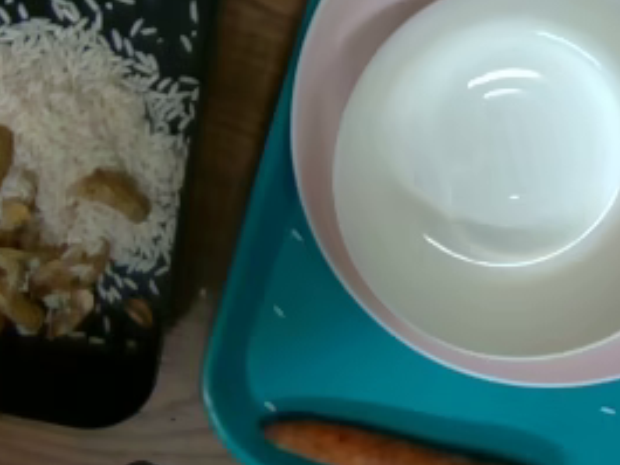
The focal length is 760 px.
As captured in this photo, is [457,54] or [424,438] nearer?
[457,54]

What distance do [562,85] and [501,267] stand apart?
2.76 inches

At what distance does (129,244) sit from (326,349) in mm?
84

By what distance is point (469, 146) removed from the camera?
10.53 inches

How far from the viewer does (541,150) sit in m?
0.27

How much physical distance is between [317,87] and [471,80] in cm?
5.4

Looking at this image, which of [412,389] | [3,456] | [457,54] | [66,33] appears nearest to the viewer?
[457,54]

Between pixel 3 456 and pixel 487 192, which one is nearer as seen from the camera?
pixel 487 192

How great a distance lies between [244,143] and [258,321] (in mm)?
69

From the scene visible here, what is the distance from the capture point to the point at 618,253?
0.26 meters

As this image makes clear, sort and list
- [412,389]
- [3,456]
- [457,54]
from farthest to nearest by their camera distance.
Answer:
[3,456]
[412,389]
[457,54]

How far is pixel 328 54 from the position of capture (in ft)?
0.83

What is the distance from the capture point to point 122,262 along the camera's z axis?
0.30m

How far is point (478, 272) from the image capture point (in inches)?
10.91

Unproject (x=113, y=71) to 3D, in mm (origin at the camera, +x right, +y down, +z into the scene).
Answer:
(-68, -57, 280)

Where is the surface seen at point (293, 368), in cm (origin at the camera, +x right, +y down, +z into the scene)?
(-0.5, 5.4, 30.4)

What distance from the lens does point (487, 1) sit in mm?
239

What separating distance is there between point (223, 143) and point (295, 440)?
118 millimetres

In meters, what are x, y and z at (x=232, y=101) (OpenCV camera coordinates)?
(-0.027, -0.047, 0.280)

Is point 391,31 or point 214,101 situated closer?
point 391,31

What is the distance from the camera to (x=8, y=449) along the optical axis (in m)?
0.33

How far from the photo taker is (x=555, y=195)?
26.9cm

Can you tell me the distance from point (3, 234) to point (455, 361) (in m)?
0.17
